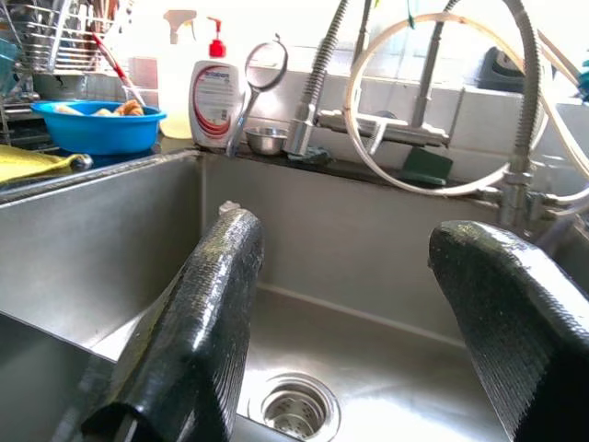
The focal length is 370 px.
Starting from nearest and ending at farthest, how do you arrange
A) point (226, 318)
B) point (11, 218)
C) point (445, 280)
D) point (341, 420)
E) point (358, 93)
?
point (226, 318), point (445, 280), point (11, 218), point (341, 420), point (358, 93)

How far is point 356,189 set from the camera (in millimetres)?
536

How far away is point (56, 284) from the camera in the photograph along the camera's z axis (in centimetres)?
39.9

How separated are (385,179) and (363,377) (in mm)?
267

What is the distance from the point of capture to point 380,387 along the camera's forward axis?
1.561 feet

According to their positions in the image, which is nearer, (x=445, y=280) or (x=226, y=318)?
(x=226, y=318)

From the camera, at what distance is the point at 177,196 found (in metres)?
0.56

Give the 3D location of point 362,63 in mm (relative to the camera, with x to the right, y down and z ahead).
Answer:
(90, -199, 499)

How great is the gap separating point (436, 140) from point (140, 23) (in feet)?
1.78

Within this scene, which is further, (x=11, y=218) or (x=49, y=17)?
(x=49, y=17)

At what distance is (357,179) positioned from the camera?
1.730ft

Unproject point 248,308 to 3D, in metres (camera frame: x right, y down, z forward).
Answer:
(-0.010, 0.021, 0.081)

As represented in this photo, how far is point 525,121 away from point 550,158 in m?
0.15

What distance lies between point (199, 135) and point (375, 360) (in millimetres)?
434

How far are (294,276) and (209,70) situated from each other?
1.162 feet

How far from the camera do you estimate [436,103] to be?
50.1cm

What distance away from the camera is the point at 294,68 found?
1.892 feet

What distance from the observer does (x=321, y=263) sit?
0.59 meters

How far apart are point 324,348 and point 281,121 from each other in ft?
1.18

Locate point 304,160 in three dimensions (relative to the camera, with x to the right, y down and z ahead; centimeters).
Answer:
(1.3, -7.4, 54.8)

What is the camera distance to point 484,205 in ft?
1.57

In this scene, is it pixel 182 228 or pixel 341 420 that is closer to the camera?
pixel 341 420

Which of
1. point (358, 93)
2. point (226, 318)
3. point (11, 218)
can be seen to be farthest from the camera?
point (358, 93)
